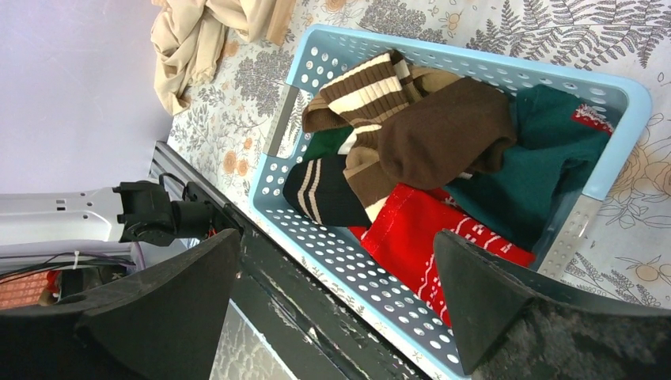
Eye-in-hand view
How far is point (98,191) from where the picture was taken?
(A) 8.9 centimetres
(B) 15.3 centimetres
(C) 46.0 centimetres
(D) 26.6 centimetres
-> (C) 46.0 centimetres
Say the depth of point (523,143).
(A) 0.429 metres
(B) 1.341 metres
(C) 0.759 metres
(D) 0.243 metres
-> (D) 0.243 metres
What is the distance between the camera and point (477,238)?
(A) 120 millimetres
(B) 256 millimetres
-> (B) 256 millimetres
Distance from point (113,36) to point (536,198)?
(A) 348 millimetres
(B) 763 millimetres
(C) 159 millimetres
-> (B) 763 millimetres
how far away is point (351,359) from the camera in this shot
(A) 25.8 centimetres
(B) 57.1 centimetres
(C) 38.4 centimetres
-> (C) 38.4 centimetres
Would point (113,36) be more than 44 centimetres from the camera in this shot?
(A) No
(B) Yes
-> (B) Yes
